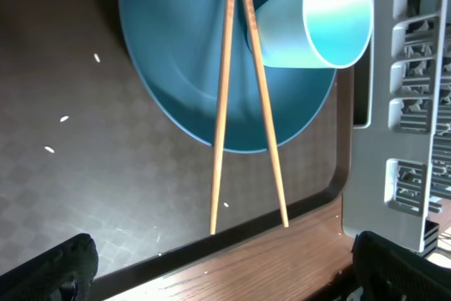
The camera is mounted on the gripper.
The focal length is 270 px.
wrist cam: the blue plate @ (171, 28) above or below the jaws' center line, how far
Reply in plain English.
Go 6.5 cm up.
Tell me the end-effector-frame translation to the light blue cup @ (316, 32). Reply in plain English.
8.6 cm to the right, 6.1 cm up and 20.0 cm forward to reach the light blue cup @ (316, 32).
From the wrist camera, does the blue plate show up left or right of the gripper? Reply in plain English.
For the blue plate, it's left.
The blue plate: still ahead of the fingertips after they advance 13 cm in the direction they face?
Yep.
